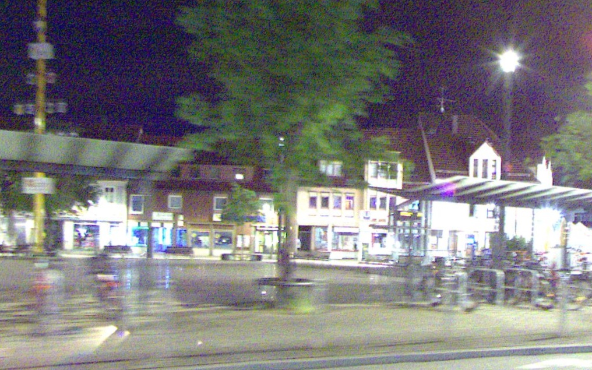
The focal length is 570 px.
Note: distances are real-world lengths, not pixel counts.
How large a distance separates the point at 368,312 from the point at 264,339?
2.99 metres

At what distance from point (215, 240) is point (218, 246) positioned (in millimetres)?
559

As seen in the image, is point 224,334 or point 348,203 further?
point 348,203

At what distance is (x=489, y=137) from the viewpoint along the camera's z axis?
184ft

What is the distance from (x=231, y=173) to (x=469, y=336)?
149ft

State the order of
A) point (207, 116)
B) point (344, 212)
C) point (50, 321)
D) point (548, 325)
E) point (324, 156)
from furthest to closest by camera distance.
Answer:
point (344, 212)
point (324, 156)
point (207, 116)
point (548, 325)
point (50, 321)

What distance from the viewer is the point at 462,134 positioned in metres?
56.1

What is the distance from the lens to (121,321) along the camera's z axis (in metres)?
8.61

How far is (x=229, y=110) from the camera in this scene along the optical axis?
10.1m

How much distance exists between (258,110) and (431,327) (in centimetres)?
461

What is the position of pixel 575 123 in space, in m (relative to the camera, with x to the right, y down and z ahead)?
(8.37, -1.75, 17.29)

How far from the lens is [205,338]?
24.6 feet

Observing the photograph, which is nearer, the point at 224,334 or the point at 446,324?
the point at 224,334

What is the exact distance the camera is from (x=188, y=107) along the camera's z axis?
10209 millimetres

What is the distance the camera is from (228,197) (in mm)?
41689

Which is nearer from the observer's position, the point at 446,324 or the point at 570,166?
the point at 446,324

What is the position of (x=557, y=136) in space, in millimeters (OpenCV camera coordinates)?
(8121, -1441, 17882)

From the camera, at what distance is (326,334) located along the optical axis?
26.1 ft

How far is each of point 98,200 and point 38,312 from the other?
45.9 m

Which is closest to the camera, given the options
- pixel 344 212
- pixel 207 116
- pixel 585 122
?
pixel 207 116

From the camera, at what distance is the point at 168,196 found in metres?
51.7

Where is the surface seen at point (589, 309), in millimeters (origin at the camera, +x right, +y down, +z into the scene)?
(5930, 2409, 11288)

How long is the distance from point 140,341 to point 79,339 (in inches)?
32.8
